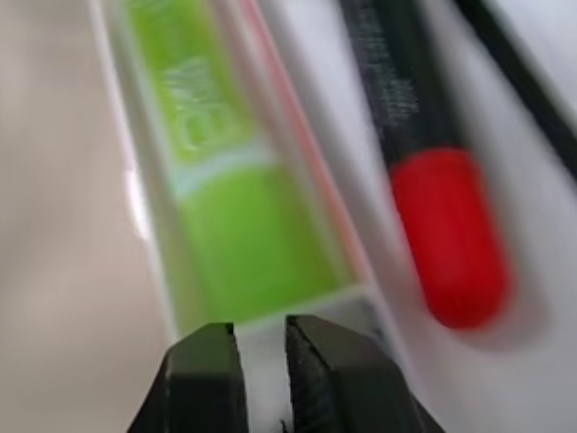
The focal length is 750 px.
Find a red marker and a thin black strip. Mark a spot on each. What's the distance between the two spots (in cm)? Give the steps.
Red marker: pixel (462, 266), depth: about 12.5 cm
Thin black strip: pixel (555, 124), depth: about 14.1 cm
Gap across the image: about 3.6 cm
Depth gap = 14.1 - 12.5 = 1.6 cm
Distance = sqrt(gap across the image^2 + depth gap^2) = sqrt(3.6^2 + 1.6^2) = 3.9 cm
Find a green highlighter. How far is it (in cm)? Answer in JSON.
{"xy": [264, 257], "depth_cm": 13.5}
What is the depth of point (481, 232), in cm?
12.7
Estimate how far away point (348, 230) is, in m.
0.138
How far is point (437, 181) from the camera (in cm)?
13.2
